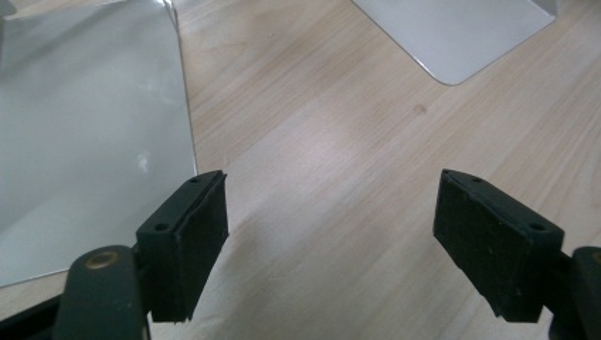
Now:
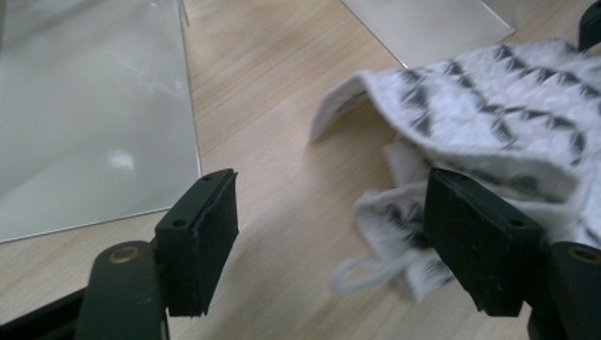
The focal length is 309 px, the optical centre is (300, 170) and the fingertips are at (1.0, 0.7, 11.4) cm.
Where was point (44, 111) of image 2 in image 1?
[41, 140]
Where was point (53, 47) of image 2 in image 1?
[48, 73]
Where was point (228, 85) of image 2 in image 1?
[230, 103]
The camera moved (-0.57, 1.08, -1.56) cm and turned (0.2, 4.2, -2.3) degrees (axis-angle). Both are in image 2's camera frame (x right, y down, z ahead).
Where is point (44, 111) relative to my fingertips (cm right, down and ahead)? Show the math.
Match in image 1: (41, 140)
Lens distortion: small
Without the rotation = (41, 140) rotated by (-0.2, -4.2, 2.3) degrees = (1, 128)
Shift in x = 1 - 44 = -43 px
Pixels from centre = 1 - 300 = -299 px
Depth = (focal length * move right - pixels from centre * move ahead) / shift = (309 * (-0.57) - (-299) * (-1.56)) / (-43) = (-176.13 - 466.44) / (-43) = -642.57 / (-43) = 14.9 cm
Right of the camera ~ -12.5 cm
Down from the camera ~ -2.9 cm
From the fingertips = (right, down, depth) - fingertips = (-12.5, -2.9, 14.9) - (1.0, 0.7, 11.4) = (-13.5, -3.6, 3.5) cm
Between the fingers? no
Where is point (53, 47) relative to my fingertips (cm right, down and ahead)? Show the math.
Match in image 1: (48, 73)
Lens distortion: small
Without the rotation = (48, 73) rotated by (-0.2, -4.2, 2.3) degrees = (13, 57)
Shift in x = 13 - 53 = -40 px
Pixels from centre = 13 - 300 = -287 px
Depth = (focal length * move right - pixels from centre * move ahead) / shift = (309 * (-0.57) - (-287) * (-1.56)) / (-40) = (-176.13 - 447.72) / (-40) = -623.85 / (-40) = 15.6 cm
Right of the camera ~ -12.7 cm
Down from the camera ~ -6.3 cm
From the fingertips = (right, down, depth) - fingertips = (-12.7, -6.3, 15.6) - (1.0, 0.7, 11.4) = (-13.7, -7.0, 4.2) cm
Between the fingers? no
